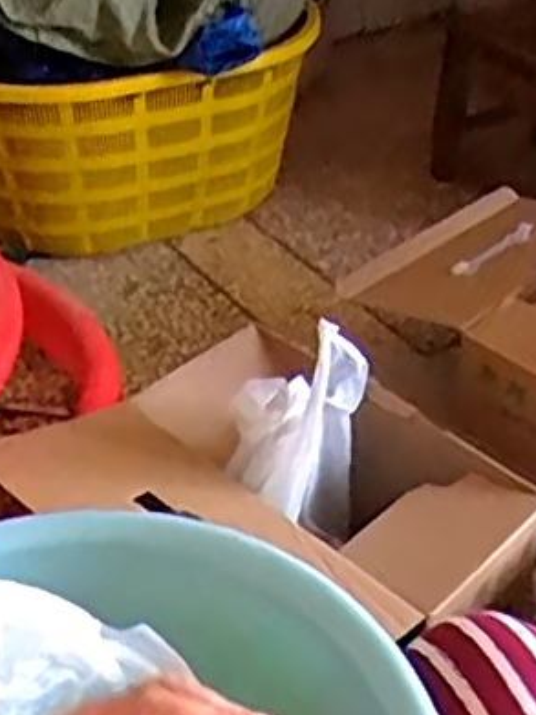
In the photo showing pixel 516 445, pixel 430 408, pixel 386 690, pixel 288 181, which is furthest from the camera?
pixel 288 181

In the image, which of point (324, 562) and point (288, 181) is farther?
point (288, 181)

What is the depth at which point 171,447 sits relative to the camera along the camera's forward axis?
1016mm

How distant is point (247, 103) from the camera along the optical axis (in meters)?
1.69

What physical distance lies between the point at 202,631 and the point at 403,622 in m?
0.31

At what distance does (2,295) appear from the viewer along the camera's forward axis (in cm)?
101.4

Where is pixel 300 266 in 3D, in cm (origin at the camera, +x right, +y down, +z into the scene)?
(5.5, -15.2, 177.2)

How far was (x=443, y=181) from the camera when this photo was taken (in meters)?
2.10

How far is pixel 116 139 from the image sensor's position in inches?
63.27

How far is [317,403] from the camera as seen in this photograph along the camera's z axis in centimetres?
97.6

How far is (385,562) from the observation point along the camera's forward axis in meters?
1.11

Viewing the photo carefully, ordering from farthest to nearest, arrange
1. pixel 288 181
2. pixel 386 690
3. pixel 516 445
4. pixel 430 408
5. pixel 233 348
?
1. pixel 288 181
2. pixel 430 408
3. pixel 516 445
4. pixel 233 348
5. pixel 386 690

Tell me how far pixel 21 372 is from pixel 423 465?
0.47 meters

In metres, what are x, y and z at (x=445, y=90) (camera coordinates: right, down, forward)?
(0.322, -0.484, 1.910)

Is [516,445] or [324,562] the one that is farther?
[516,445]

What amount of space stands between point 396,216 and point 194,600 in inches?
51.58

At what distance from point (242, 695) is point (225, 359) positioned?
0.57 m

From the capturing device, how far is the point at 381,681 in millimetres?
557

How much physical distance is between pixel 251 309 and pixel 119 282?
22.3 centimetres

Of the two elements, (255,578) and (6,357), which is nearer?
(255,578)

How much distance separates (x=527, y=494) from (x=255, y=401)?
27.3cm

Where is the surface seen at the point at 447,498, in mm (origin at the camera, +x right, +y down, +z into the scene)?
(177, 139, 1071)

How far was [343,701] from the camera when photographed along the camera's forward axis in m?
0.57
